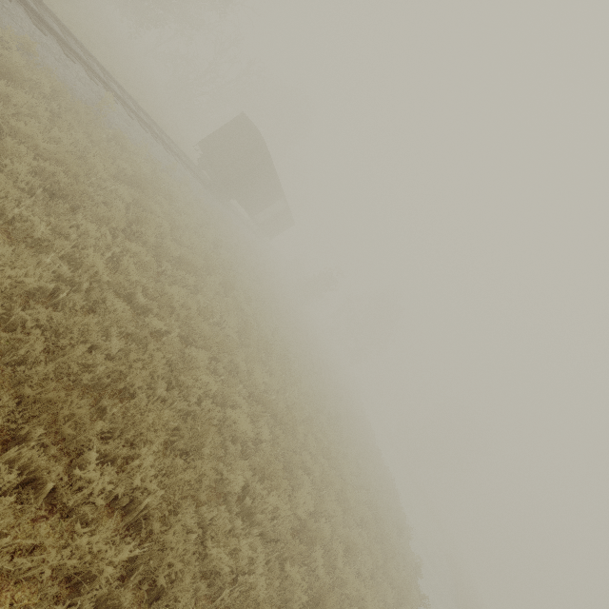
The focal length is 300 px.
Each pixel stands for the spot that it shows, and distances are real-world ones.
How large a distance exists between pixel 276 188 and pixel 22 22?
1809cm

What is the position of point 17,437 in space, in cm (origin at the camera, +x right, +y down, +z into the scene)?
(-292, 135, 310)

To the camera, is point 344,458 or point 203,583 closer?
point 203,583

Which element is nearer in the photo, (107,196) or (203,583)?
(203,583)

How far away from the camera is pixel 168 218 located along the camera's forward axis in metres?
10.6

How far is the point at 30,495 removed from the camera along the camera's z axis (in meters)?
2.94

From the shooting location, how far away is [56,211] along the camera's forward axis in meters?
5.52

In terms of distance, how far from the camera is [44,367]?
3.70m

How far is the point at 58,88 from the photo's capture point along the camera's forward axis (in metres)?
7.76

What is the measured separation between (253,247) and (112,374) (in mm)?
24709

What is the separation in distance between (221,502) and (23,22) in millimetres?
12592

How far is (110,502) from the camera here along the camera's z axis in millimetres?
3705

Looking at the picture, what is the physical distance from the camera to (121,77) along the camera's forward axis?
16.3 metres

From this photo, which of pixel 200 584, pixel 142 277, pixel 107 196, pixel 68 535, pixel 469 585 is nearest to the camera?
pixel 68 535

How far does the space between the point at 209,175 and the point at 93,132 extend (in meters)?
13.1

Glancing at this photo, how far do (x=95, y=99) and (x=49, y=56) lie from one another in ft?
5.47

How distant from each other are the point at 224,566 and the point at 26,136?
308 inches

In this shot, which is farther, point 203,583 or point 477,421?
point 477,421

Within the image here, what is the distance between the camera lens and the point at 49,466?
2.96 meters

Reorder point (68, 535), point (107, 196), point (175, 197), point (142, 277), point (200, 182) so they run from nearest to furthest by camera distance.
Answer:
point (68, 535) → point (142, 277) → point (107, 196) → point (175, 197) → point (200, 182)

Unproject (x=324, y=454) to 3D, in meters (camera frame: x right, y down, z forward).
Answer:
(0.78, 5.72, 11.62)

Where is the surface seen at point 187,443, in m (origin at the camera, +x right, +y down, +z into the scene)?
(-1.95, 2.33, 5.10)
